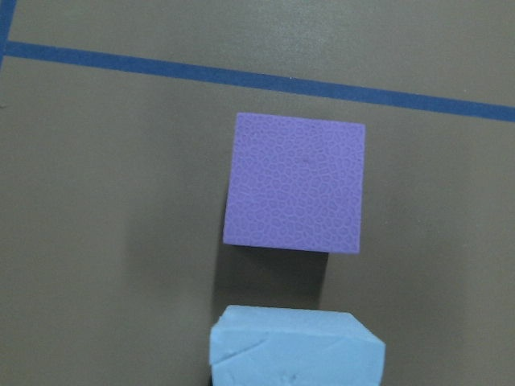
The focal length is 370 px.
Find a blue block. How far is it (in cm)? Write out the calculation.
Pixel: (295, 348)
Opposite edges: (209, 345), (385, 345)
Size in the image = 385 - 209 = 176 px
Actual size ≈ 6.2 cm
Distance = focal length · actual size / size in the image = 370 · 6.2 / 176 = 13.0 cm
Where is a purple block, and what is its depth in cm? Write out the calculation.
Pixel: (295, 182)
Opposite edges: (229, 178), (362, 189)
Size in the image = √((362 - 229)² + (189 - 178)²) = 133 px
Actual size ≈ 6.1 cm
Distance = focal length · actual size / size in the image = 370 · 6.1 / 133 = 17.0 cm
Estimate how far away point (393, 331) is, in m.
0.22
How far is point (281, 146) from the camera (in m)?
0.17
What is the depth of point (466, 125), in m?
0.24
